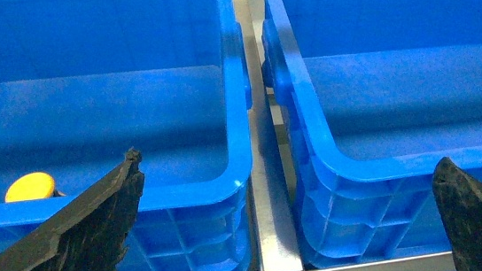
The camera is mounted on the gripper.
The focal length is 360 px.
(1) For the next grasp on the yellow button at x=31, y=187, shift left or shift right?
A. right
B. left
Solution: B. left
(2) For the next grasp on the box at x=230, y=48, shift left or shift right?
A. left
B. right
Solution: A. left
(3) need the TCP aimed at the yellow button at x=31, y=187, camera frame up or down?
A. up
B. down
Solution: B. down
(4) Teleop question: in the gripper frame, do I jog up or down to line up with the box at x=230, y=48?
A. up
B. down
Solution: B. down
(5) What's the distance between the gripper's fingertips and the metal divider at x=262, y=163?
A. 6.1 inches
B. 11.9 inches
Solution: B. 11.9 inches
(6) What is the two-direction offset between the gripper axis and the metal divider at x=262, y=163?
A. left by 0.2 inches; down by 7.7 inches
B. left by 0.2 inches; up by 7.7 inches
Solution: A. left by 0.2 inches; down by 7.7 inches
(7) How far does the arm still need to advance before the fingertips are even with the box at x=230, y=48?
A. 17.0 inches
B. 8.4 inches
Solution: B. 8.4 inches
